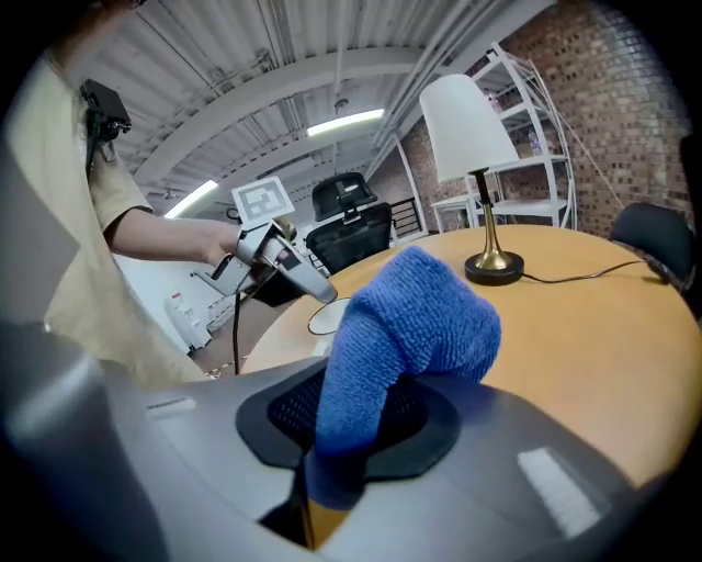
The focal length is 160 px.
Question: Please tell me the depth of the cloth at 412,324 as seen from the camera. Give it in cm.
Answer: 6.8

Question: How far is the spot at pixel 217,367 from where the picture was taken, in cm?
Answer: 162.1

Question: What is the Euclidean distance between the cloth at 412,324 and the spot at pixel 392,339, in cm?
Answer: 1.1

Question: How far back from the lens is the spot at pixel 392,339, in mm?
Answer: 69

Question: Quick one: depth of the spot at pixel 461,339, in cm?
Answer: 6.8

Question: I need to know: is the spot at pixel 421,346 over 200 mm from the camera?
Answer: No

